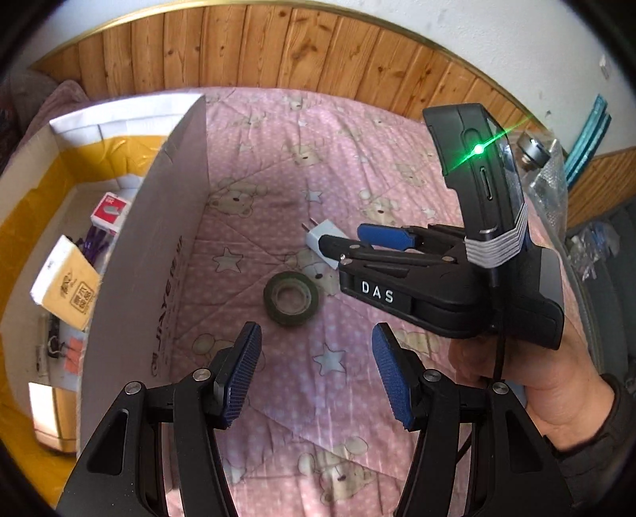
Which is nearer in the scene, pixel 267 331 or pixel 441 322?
pixel 441 322

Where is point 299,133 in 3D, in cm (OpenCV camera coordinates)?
(-2.4, -20.7, 35.1)

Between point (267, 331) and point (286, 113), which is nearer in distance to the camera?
point (267, 331)

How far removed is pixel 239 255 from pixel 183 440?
0.625 feet

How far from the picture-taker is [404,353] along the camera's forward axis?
89mm

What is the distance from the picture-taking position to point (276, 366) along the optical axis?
0.591 ft

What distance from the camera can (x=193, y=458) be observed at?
0.127ft

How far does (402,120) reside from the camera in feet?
1.59

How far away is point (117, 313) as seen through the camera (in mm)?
79

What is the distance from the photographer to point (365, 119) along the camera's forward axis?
17.38 inches

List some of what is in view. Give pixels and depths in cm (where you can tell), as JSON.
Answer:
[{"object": "cardboard box", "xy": [171, 223], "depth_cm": 14.3}, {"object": "yellow packet", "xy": [68, 287]}, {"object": "red-and-white packet", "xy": [110, 206], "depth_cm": 17.9}]

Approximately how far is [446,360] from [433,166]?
1.171ft

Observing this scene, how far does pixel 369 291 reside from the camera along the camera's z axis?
4.65 inches

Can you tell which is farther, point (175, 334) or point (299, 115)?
point (299, 115)

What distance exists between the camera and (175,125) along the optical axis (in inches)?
4.89

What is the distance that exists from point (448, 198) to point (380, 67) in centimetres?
33.6

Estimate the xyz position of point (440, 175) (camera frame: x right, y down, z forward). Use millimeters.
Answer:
(235, -165, 394)

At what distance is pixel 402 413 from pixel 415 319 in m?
0.04
